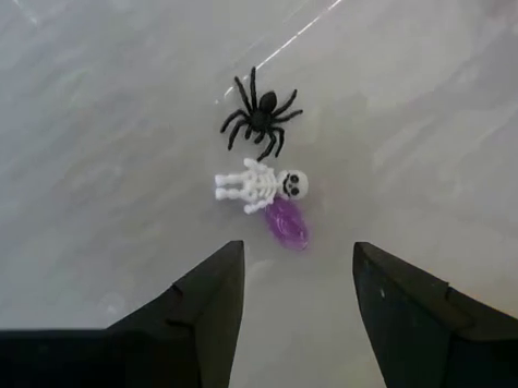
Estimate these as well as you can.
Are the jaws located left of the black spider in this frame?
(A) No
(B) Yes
A
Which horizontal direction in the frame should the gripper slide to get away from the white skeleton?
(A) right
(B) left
A
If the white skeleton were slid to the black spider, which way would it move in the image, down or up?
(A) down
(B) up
B
